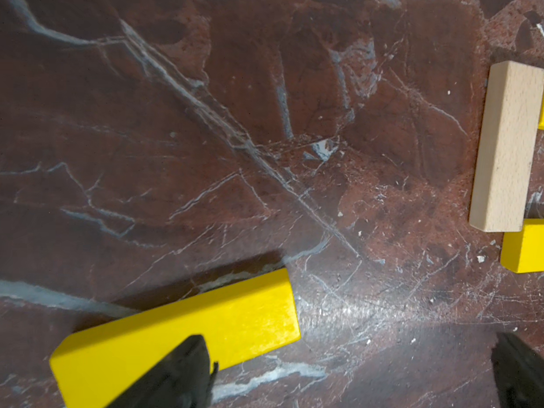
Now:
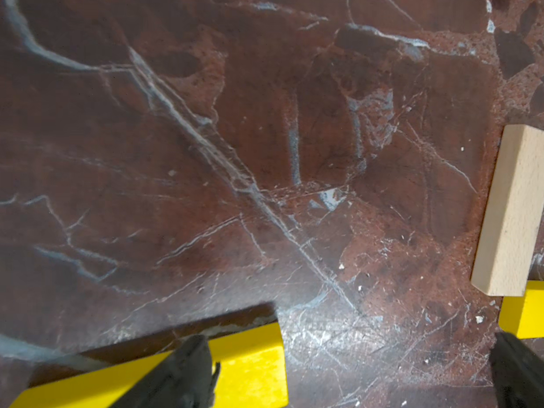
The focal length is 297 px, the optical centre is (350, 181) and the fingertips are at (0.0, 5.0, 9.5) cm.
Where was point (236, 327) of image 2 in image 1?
[248, 274]
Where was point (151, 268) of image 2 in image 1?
[165, 223]
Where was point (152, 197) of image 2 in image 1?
[158, 158]
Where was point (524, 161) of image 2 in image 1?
[511, 97]
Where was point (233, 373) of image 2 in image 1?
[247, 310]
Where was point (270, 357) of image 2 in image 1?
[280, 296]
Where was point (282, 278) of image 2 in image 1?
[285, 227]
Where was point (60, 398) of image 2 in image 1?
[99, 342]
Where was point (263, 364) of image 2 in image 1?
[273, 302]
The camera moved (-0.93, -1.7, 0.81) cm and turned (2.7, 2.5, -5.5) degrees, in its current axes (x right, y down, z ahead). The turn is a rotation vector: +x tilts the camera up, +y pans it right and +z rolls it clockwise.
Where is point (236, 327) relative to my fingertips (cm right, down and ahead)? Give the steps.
In image 1: (248, 274)
Lens distortion: small
Corrected for the turn = (248, 274) rotated by (-2.7, -2.5, 5.5) degrees = (222, 280)
Shift in y = 280 - 327 = -47 px
Pixels from centre = 280 - 181 = 99 px
Depth = (focal length * move down - pixels from centre * move ahead) / shift = (297 * (-1.7) - 99 * 0.81) / (-47) = (-504.9 - 80.19) / (-47) = -585.09 / (-47) = 12.4 cm
Right of the camera ~ -4.8 cm
Down from the camera ~ 5.7 cm
From the fingertips = (right, down, depth) - fingertips = (-4.8, 5.7, 12.4) - (0.0, 5.0, 9.5) = (-4.8, 0.7, 2.9) cm
If I closed now, would that point be between the fingertips? no
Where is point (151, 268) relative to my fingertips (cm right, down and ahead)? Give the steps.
In image 1: (165, 223)
Lens distortion: small
Corrected for the turn = (165, 223) rotated by (-2.7, -2.5, 5.5) degrees = (141, 220)
Shift in y = 220 - 268 = -48 px
Pixels from centre = 220 - 181 = 39 px
Depth = (focal length * move down - pixels from centre * move ahead) / shift = (297 * (-1.7) - 39 * 0.81) / (-48) = (-504.9 - 31.59) / (-48) = -536.49 / (-48) = 11.2 cm
Right of the camera ~ -7.5 cm
Down from the camera ~ 3.1 cm
From the fingertips = (right, down, depth) - fingertips = (-7.5, 3.1, 11.2) - (0.0, 5.0, 9.5) = (-7.5, -1.9, 1.7) cm
If I closed now, would that point be between the fingertips? no
